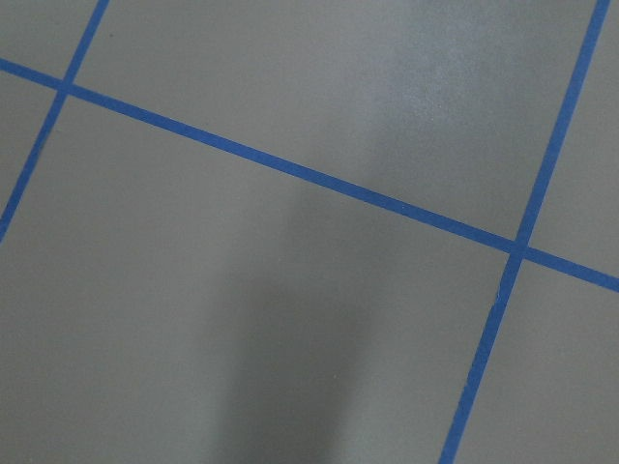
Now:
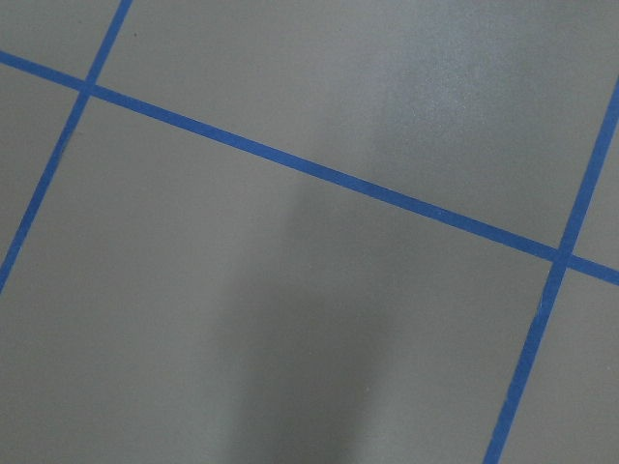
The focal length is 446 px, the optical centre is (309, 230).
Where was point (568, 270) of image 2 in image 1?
[523, 261]
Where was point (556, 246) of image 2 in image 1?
[513, 239]
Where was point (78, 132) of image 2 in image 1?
[56, 131]
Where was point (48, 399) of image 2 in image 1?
[27, 389]
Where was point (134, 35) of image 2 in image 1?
[111, 36]
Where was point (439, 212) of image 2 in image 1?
[403, 206]
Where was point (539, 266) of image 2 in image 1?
[497, 257]
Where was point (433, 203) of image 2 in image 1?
[397, 198]
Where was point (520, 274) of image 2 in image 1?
[479, 265]
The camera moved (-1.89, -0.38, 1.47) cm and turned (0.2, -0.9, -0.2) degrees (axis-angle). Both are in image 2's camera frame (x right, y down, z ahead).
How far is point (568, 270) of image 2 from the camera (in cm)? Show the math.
Same point in image 1: (523, 261)
Lens distortion: small
Corrected for the turn = (523, 261) rotated by (-0.2, 0.9, 0.2) degrees = (532, 264)
Shift in x = 532 - 568 = -36 px
Pixels from centre = 532 - 309 = 223 px
Depth = (focal length · move right - pixels from centre · move ahead) / shift = (446 · (-1.89) - 223 · 1.47) / (-36) = (-842.94 - 327.81) / (-36) = -1170.75 / (-36) = 32.5 cm
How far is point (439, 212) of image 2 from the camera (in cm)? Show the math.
Same point in image 1: (403, 206)
Lens distortion: small
Corrected for the turn = (403, 206) rotated by (-0.2, 0.9, 0.2) degrees = (410, 208)
Shift in x = 410 - 439 = -29 px
Pixels from centre = 410 - 309 = 101 px
Depth = (focal length · move right - pixels from centre · move ahead) / shift = (446 · (-1.89) - 101 · 1.47) / (-29) = (-842.94 - 148.47) / (-29) = -991.41 / (-29) = 34.2 cm
